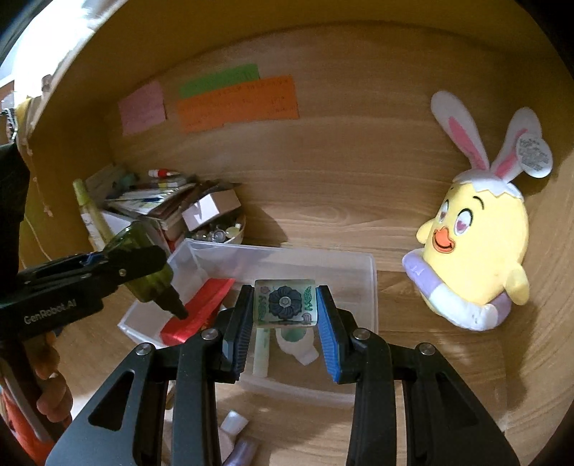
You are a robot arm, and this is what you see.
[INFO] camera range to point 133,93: 29.4 cm
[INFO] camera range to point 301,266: 26.9 cm
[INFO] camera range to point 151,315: 22.5 cm
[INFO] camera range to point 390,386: 4.8 cm
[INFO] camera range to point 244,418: 15.6 cm
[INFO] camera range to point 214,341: 7.2 cm
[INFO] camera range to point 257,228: 40.0 cm
